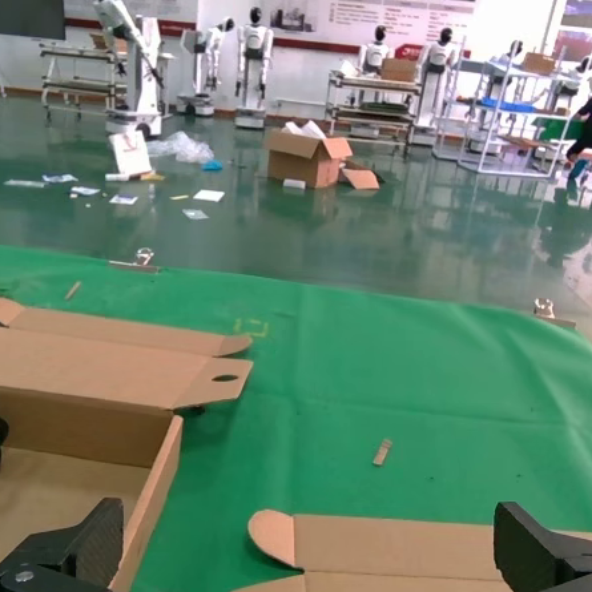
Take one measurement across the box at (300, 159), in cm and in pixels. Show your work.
Real size: about 55.6 cm
Opposite edges: (269, 155), (339, 164)
Size in pixels = sqrt((339 - 269)^2 + (164 - 155)^2) = 71 px
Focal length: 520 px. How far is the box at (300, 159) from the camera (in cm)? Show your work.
Distance from the camera = focal length * real size / size in pixels = 520 * 55.6 / 71 = 407.2 cm
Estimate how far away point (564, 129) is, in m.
4.708
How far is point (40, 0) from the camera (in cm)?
559.1
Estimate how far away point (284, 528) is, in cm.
35.8
